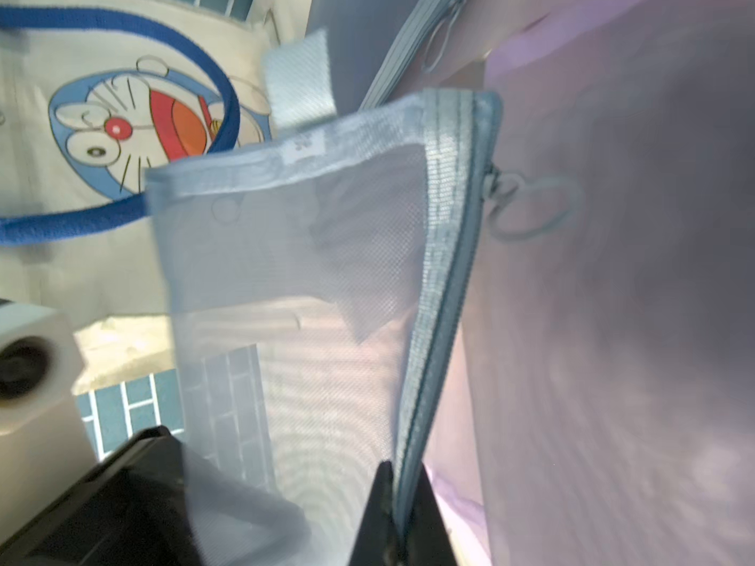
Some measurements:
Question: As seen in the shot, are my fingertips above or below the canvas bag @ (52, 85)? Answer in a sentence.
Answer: In the shot, the fingertips are below the canvas bag @ (52, 85).

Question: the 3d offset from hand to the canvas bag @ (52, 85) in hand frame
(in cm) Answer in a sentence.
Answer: Move the gripper 25.2 centimeters to the left, 8.1 centimeters up and 22.7 centimeters forward.

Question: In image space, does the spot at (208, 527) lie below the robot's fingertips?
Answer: Yes.

